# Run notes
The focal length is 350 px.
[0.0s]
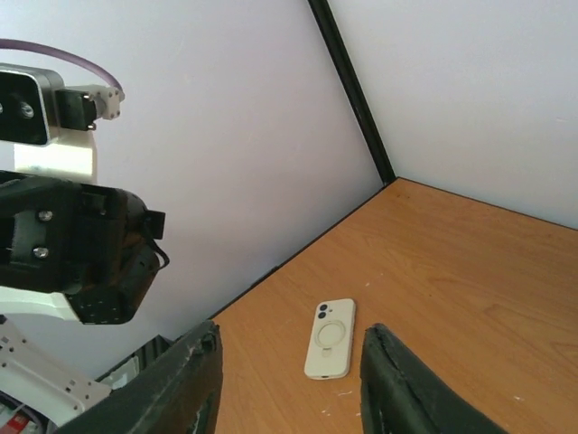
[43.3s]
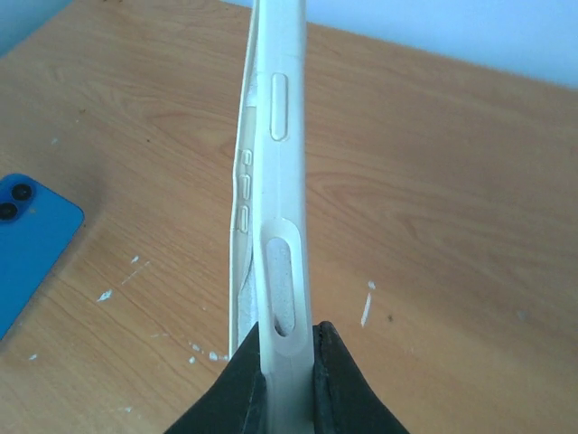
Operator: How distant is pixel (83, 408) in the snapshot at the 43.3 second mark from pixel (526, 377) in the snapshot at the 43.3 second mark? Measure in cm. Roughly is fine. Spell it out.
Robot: Thirty-one centimetres.
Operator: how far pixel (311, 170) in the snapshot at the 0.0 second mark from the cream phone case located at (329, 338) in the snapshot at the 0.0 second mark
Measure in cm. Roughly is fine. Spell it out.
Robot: Forty-four centimetres.
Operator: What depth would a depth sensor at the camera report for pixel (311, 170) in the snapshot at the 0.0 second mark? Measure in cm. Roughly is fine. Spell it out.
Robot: Eighty-nine centimetres.
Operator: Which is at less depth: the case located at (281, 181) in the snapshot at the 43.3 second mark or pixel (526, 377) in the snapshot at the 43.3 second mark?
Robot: The case located at (281, 181) in the snapshot at the 43.3 second mark.
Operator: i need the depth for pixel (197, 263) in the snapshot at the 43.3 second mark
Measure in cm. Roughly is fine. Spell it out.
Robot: Thirty centimetres.
